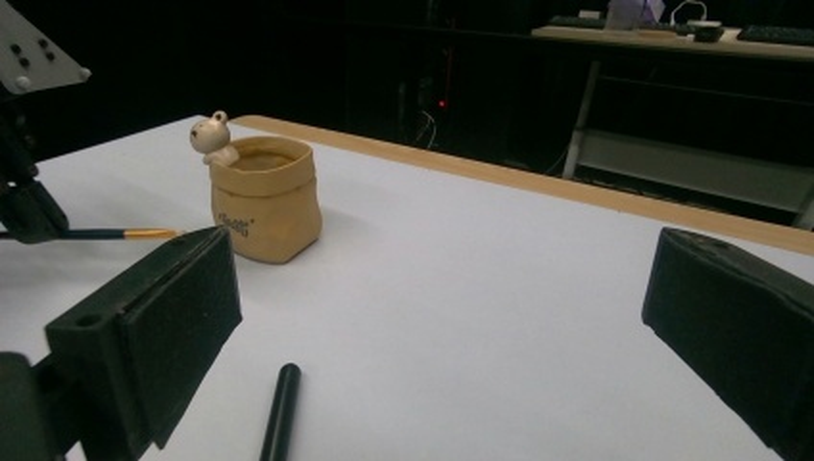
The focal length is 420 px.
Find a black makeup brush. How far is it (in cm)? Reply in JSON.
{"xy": [279, 410], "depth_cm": 20.0}
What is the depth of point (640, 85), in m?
1.432
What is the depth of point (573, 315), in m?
0.274
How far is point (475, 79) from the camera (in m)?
1.659
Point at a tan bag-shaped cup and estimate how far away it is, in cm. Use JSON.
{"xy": [267, 206], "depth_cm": 29.1}
